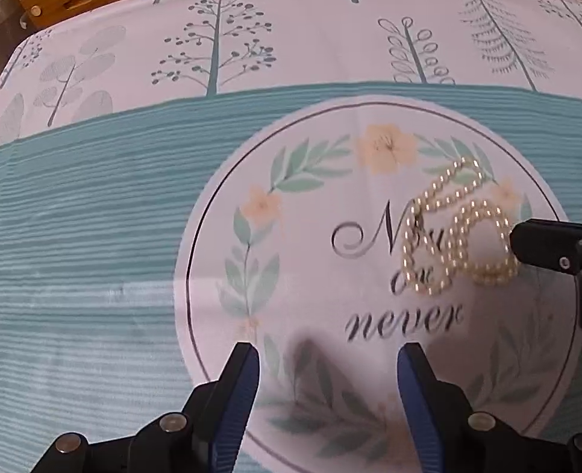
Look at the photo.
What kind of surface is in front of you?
It is a surface covered with a teal and white cloth printed with leaves, flowers and lettering.
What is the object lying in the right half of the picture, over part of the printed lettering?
It is a string of small, pearl-like beads.
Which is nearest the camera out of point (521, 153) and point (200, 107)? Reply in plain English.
For point (521, 153) versus point (200, 107), closer to the camera is point (521, 153).
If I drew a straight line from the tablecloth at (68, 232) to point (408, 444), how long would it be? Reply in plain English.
The Euclidean distance from the tablecloth at (68, 232) to point (408, 444) measures 202 mm.
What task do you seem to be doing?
Picking up or moving a bead necklace
